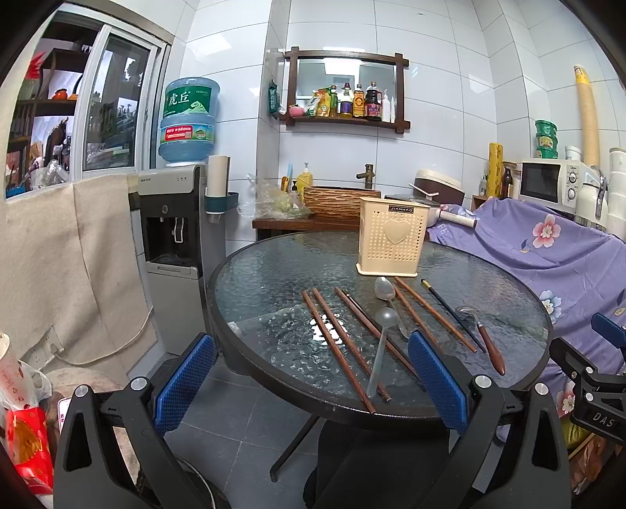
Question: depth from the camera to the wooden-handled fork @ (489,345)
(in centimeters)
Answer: Roughly 24.4 cm.

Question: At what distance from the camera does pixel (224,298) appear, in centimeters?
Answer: About 38.3 cm.

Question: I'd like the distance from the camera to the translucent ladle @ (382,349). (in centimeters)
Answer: Close to 26.7 cm.

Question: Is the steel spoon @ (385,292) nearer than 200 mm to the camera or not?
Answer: no

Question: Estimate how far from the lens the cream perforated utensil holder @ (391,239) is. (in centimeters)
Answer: 46.8 cm or so.

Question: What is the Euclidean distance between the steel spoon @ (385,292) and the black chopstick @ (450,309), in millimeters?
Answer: Estimated: 120 mm.

